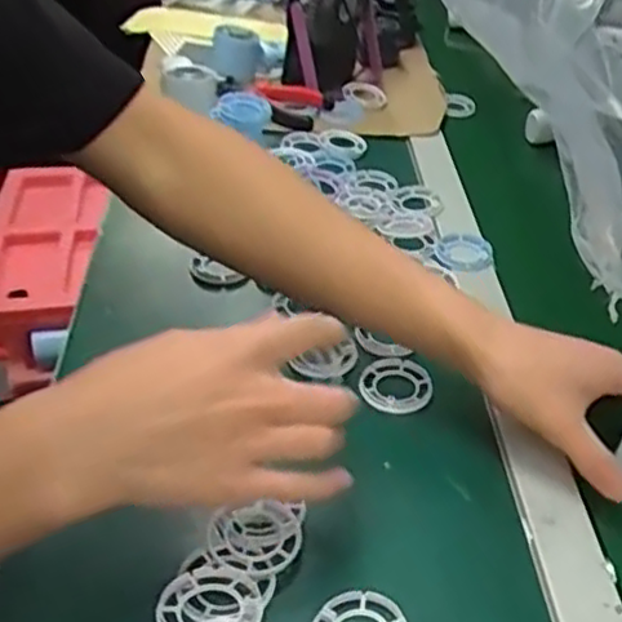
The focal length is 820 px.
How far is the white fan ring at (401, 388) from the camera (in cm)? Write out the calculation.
Opposite edges: (357, 387), (433, 387)
Physical span ≈ 5.5 cm
Span in the image = 433 - 357 = 76 px
Depth = focal length * physical span / span in the image = 820 * 5.5 / 76 = 59.3 cm
